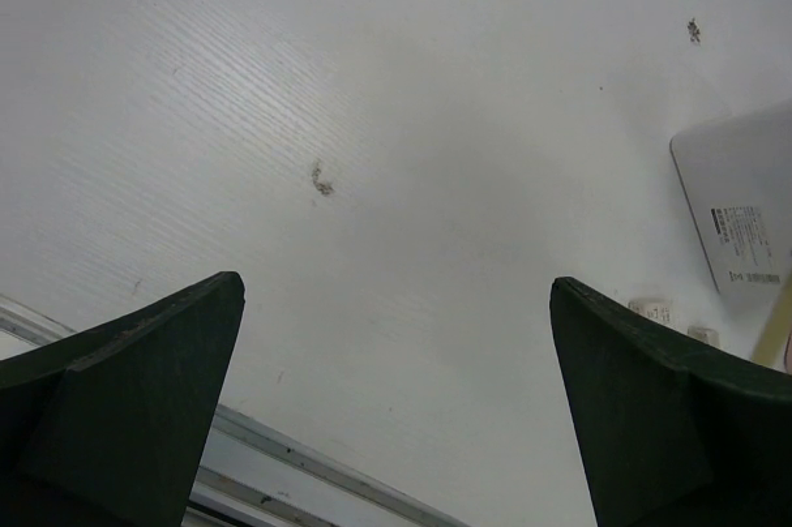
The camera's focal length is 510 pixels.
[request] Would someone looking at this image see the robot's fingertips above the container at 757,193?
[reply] No.
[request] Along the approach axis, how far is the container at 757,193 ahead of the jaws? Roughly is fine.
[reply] Moving straight along its axis, the tool tip reaches the level of the container at 757,193 after 17 centimetres.
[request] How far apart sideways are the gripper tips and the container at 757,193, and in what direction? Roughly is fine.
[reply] The lateral offset of the container at 757,193 from the gripper fingertips is 25 centimetres right.
